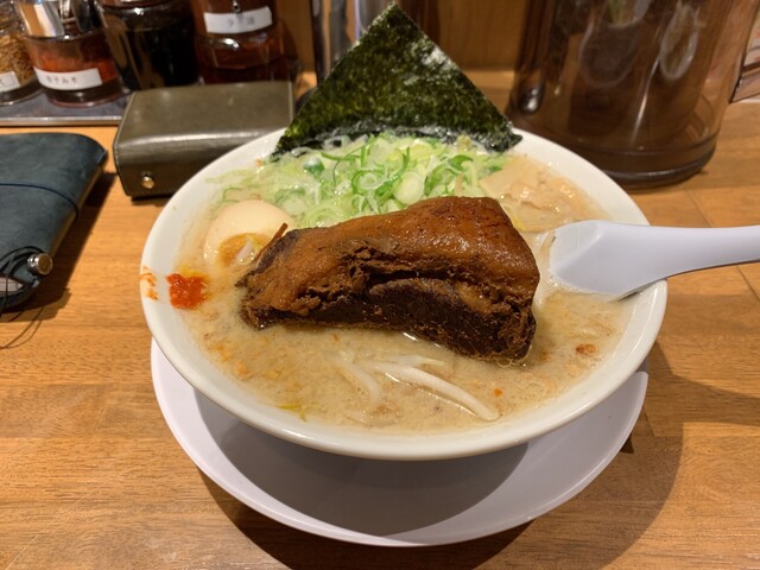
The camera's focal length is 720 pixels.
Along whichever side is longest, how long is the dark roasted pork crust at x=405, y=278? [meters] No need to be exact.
0.11 meters
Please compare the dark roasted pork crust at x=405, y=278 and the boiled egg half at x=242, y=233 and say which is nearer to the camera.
The dark roasted pork crust
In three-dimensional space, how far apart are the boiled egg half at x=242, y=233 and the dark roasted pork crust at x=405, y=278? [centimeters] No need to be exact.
10 centimeters
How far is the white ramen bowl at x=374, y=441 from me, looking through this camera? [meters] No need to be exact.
0.25 meters
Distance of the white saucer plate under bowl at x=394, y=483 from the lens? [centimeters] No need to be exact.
29 centimeters
